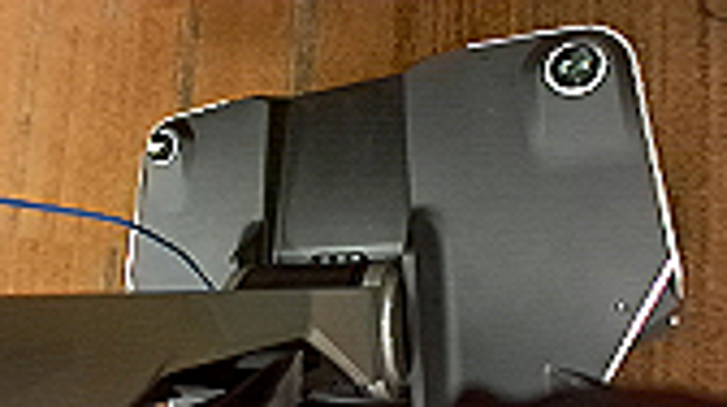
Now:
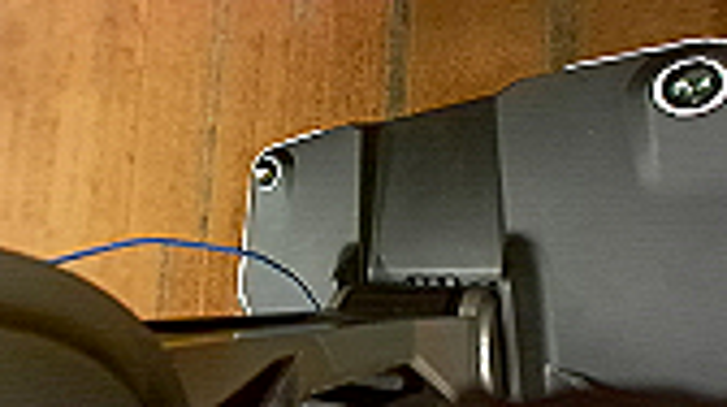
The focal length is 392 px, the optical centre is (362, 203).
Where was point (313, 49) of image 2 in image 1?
[223, 24]
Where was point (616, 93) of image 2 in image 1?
[512, 72]
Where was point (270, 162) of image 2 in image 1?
[166, 136]
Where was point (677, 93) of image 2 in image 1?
[564, 71]
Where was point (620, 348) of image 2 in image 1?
[513, 314]
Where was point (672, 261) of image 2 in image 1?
[558, 230]
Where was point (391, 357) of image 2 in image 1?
[286, 329]
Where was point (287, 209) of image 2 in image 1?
[184, 187]
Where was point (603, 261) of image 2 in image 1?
[499, 232]
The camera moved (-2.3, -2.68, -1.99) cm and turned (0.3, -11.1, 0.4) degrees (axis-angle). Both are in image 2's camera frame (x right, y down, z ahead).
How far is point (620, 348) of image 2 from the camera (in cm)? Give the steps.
In image 1: (513, 314)
Lens distortion: small
Without the rotation = (513, 314) rotated by (-0.3, 11.1, -0.4) degrees = (610, 326)
Parallax in y = 326 − 348 = -22 px
Pixels from centre = 326 − 203 = 123 px
Depth = (focal length × move down − pixels from centre × move ahead) / parallax = (392 × (-2.68) − 123 × (-1.99)) / (-22) = (-1050.56 − (-244.77)) / (-22) = -805.79 / (-22) = 36.6 cm
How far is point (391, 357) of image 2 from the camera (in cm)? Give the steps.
In image 1: (286, 329)
Lens distortion: small
Without the rotation = (286, 329) rotated by (-0.3, 11.1, -0.4) degrees = (364, 329)
Parallax in y = 329 − 357 = -28 px
Pixels from centre = 329 − 203 = 126 px
Depth = (focal length × move down − pixels from centre × move ahead) / parallax = (392 × (-2.68) − 126 × (-1.99)) / (-28) = (-1050.56 − (-250.74)) / (-28) = -799.82 / (-28) = 28.6 cm
